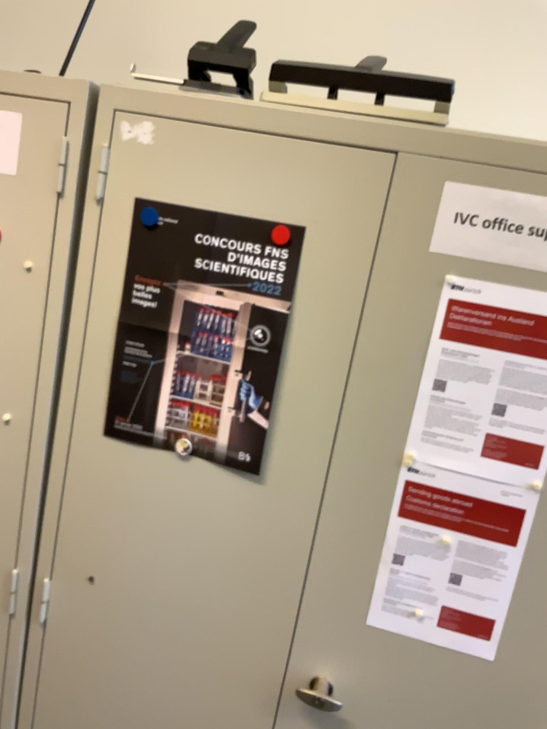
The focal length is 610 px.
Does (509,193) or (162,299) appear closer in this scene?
(509,193)

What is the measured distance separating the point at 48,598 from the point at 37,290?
23.1 inches

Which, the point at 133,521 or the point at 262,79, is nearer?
the point at 133,521

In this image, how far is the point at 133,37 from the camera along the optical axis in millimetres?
1526

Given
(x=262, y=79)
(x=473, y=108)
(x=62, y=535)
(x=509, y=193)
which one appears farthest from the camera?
(x=473, y=108)

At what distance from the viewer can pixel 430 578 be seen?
1.00 metres

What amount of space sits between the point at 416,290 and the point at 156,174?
466 millimetres

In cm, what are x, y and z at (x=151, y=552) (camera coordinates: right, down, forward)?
(-22, 35, 111)

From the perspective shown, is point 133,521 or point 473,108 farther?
point 473,108

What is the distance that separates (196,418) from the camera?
105cm

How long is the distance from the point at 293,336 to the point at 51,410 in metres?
0.47

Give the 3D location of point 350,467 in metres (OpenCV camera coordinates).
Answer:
(0.13, 0.18, 1.01)

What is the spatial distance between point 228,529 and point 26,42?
1.35 meters

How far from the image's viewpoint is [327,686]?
3.50ft

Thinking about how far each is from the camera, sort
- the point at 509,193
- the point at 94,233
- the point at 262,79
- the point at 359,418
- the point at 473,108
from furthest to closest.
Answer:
1. the point at 473,108
2. the point at 262,79
3. the point at 94,233
4. the point at 359,418
5. the point at 509,193

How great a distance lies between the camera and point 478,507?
97 centimetres

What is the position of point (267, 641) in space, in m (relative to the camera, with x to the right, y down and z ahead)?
(-0.01, 0.50, 1.08)

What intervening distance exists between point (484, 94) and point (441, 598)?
1064 mm

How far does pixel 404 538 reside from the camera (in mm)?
1003

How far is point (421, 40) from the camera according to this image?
1387mm

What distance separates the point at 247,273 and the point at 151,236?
0.59 ft

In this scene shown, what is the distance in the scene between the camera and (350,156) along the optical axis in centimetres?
95

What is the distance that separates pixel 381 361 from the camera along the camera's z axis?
977 mm
